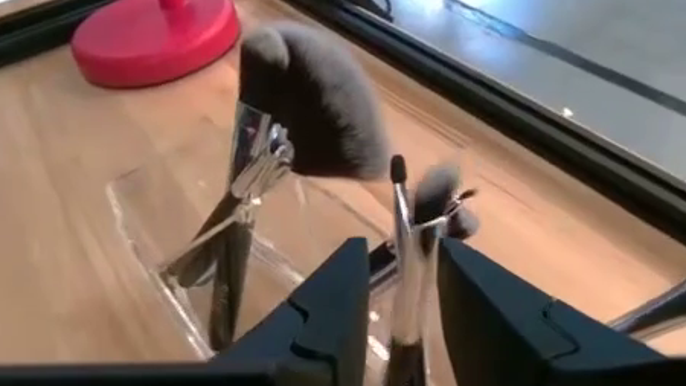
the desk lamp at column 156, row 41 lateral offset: 18.2 centimetres to the left.
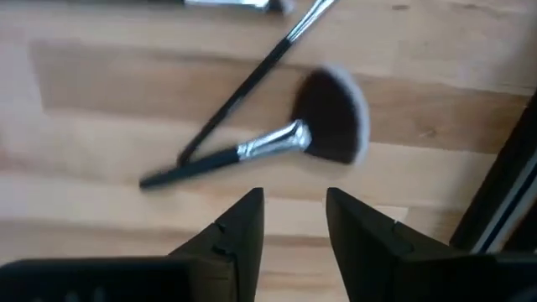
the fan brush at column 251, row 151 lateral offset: 2.4 centimetres to the left.
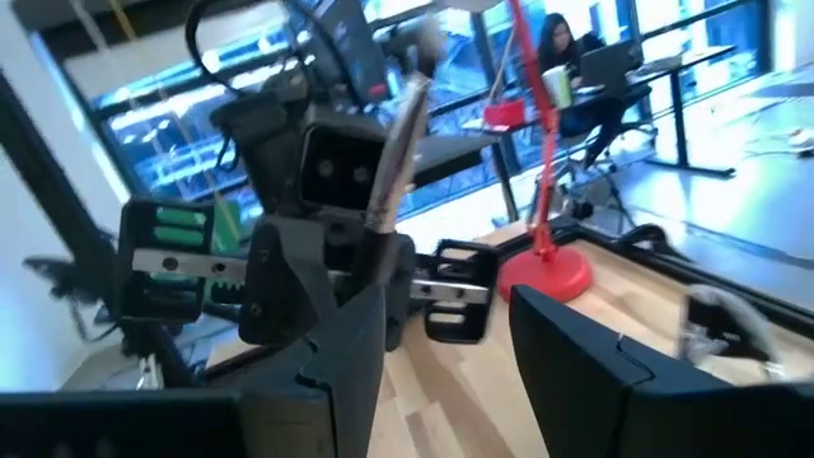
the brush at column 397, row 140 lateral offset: 1.7 centimetres to the left.
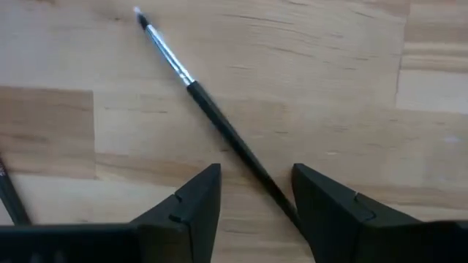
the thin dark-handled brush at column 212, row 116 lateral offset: 2.2 centimetres to the left.
